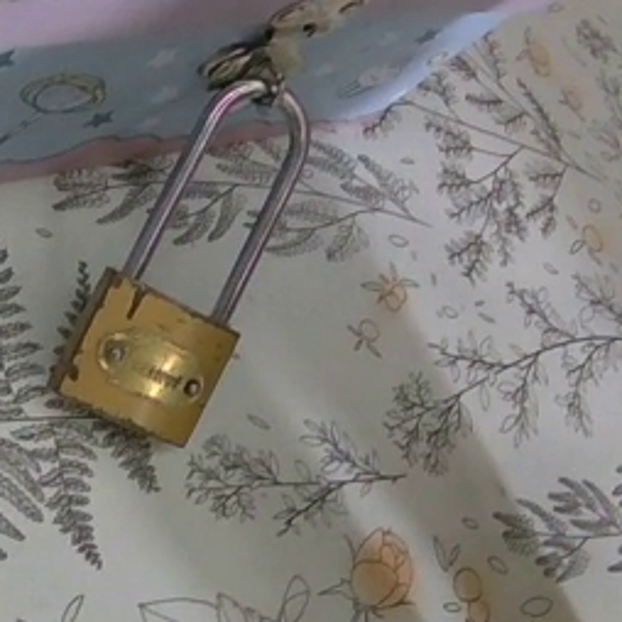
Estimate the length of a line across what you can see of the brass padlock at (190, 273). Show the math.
Physical size ≈ 7.3 cm
Edge pixels: (112, 419), (288, 91)
Apparent size = √((288 − 112)² + (419 − 91)²) = 372 px
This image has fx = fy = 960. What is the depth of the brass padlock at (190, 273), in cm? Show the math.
Depth = focal length × physical size / apparent size = 960 × 7.3 / 372 = 18.8 cm
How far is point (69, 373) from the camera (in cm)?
17.8
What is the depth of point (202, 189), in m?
0.23
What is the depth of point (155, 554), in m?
0.19
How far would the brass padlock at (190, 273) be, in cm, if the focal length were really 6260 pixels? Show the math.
Depth = focal length × physical size / apparent size = 6260 × 7.3 / 372 = 122.8 cm
